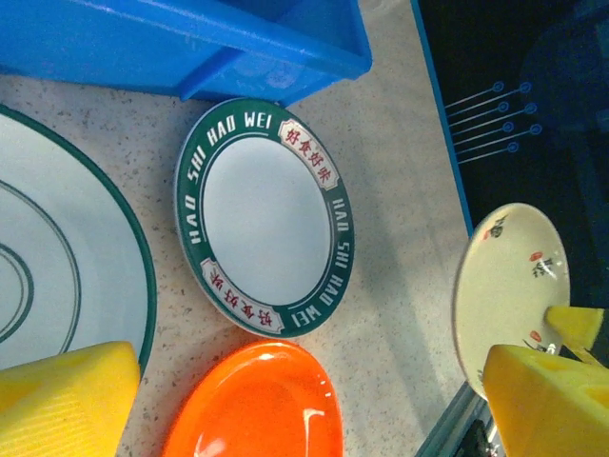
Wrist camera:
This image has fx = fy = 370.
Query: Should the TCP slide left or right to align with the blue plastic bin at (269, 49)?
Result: Left.
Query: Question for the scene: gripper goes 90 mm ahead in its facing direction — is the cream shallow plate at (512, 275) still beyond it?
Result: Yes.
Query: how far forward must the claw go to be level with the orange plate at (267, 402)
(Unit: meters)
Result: About 0.104 m.
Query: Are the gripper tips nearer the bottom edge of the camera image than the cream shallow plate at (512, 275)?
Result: Yes.
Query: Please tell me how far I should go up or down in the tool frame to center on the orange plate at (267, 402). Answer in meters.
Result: Down 0.150 m.
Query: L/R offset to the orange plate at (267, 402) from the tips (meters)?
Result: Left 0.028 m.
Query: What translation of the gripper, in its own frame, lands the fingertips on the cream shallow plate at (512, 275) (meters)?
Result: Right 0.170 m, down 0.103 m, forward 0.193 m.
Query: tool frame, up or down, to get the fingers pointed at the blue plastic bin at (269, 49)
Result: Up.
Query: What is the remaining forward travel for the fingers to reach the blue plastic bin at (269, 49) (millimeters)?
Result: About 141 mm.
